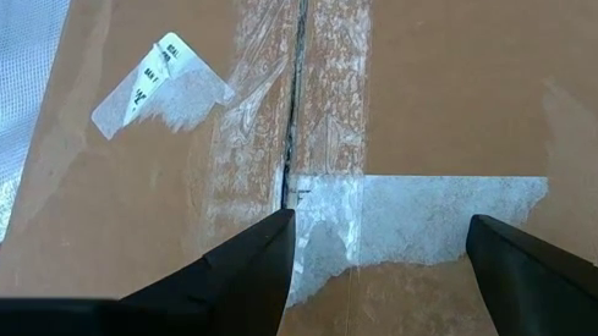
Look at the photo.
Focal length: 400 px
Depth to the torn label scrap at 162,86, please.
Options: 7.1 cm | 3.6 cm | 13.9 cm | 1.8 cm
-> 13.9 cm
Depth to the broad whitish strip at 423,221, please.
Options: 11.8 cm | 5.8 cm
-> 11.8 cm
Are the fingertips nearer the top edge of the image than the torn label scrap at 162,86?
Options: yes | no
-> no
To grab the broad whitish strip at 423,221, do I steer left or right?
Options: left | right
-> right
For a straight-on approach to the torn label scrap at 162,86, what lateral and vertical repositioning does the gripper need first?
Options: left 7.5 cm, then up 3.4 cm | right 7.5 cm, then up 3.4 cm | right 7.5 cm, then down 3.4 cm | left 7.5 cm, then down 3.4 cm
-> left 7.5 cm, then up 3.4 cm
